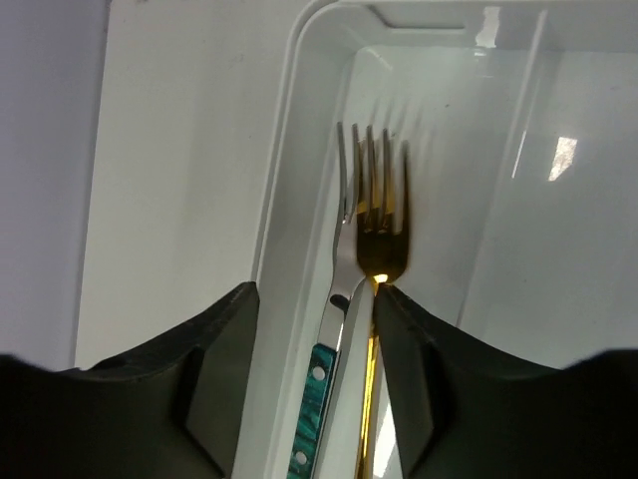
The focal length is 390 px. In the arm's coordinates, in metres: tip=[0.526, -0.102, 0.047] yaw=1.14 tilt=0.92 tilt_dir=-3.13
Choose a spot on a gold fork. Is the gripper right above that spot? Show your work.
Gold fork: at (384, 235)
Going straight down, the gripper lands at: (351, 280)
Gap right in the image ~ 0.016 m
Gap up in the image ~ 0.021 m
Image right, in the arm's axes = (cos(yaw), sin(yaw)) = (cos(1.14), sin(1.14)) = (0.418, 0.909)
Image up, in the arm's axes = (-sin(yaw), cos(yaw)) = (-0.909, 0.418)
Move = gap right * image right + gap up * image up = 0.016 * (0.418, 0.909) + 0.021 * (-0.909, 0.418) = (-0.012, 0.023) m
New position = tip + move = (0.526, -0.102) + (-0.012, 0.023) = (0.514, -0.079) m
Length of the move = sqrt((-0.012)**2 + 0.023**2) = 0.026 m
Lined up (within 0.02 m)? 0.026 >= 0.02, so no
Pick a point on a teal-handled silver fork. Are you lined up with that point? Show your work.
Teal-handled silver fork: at (344, 230)
Going straight down, the gripper lands at: (351, 280)
Gap right in the image ~ -0.004 m
Gap up in the image ~ 0.022 m
Image right, in the arm's axes = (cos(yaw), sin(yaw)) = (cos(1.14), sin(1.14)) = (0.418, 0.909)
Image up, in the arm's axes = (-sin(yaw), cos(yaw)) = (-0.909, 0.418)
Move = gap right * image right + gap up * image up = -0.004 * (0.418, 0.909) + 0.022 * (-0.909, 0.418) = (-0.022, 0.006) m
New position = tip + move = (0.526, -0.102) + (-0.022, 0.006) = (0.504, -0.096) m
Length of the move = sqrt((-0.022)**2 + 0.006**2) = 0.023 m
Lined up (within 0.02 m)? 0.023 >= 0.02, so no
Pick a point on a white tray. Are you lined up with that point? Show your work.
White tray: at (284, 150)
Going straight down, the gripper lands at: (351, 280)
Gap right in the image ~ -0.014 m
Gap up in the image ~ 0.055 m
Image right, in the arm's axes = (cos(yaw), sin(yaw)) = (cos(1.14), sin(1.14)) = (0.418, 0.909)
Image up, in the arm's axes = (-sin(yaw), cos(yaw)) = (-0.909, 0.418)
Move = gap right * image right + gap up * image up = -0.014 * (0.418, 0.909) + 0.055 * (-0.909, 0.418) = (-0.056, 0.010) m
New position = tip + move = (0.526, -0.102) + (-0.056, 0.010) = (0.470, -0.092) m
Length of the move = sqrt((-0.056)**2 + 0.010**2) = 0.057 m
Lined up (within 0.02 m)? 0.057 >= 0.02, so no
